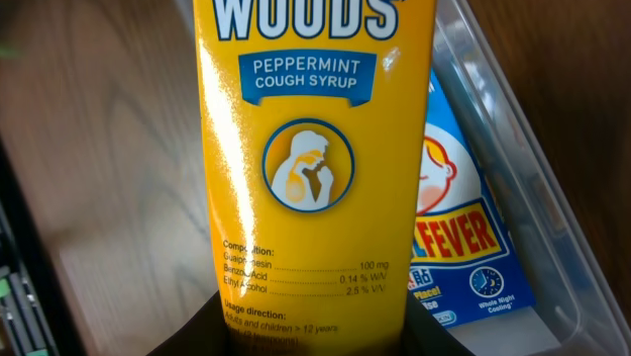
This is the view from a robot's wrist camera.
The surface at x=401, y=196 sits 2.4 in from the camera.
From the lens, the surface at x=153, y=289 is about 13.0 in away.
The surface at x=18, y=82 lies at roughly 13.7 in from the camera.
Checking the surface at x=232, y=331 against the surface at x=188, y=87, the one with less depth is the surface at x=232, y=331.
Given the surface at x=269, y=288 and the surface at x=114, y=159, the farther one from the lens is the surface at x=114, y=159.
